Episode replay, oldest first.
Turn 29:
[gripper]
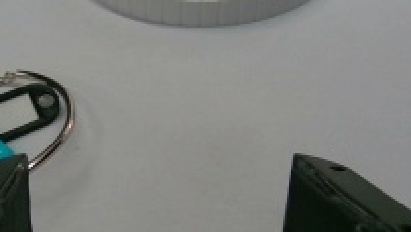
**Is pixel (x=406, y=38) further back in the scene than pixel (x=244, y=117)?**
Yes

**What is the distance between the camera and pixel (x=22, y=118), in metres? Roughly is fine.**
Approximately 0.19 m

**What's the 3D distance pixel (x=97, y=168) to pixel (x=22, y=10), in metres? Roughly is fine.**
Approximately 0.13 m

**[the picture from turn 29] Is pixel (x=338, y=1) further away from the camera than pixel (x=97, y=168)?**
Yes

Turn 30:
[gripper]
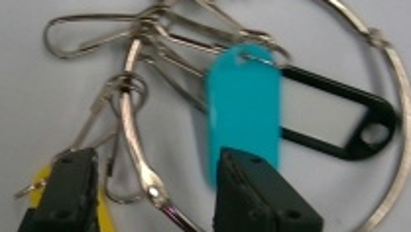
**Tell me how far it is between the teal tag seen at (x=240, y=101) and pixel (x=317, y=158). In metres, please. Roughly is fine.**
Approximately 0.04 m

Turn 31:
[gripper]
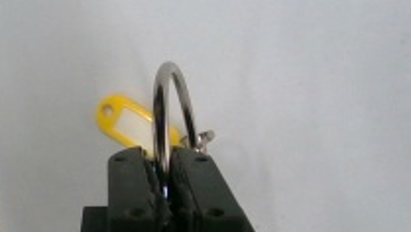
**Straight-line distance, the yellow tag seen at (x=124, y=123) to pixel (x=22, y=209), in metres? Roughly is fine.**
Approximately 0.08 m

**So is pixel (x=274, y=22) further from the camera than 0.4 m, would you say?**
No

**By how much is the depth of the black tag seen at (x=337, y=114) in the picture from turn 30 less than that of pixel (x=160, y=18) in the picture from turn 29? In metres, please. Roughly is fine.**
0.10 m

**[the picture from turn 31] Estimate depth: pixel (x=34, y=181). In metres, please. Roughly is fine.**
Approximately 0.22 m

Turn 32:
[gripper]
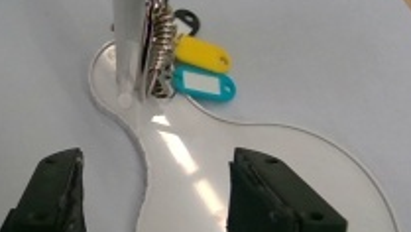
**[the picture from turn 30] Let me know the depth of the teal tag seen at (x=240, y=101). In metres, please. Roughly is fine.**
Approximately 0.13 m

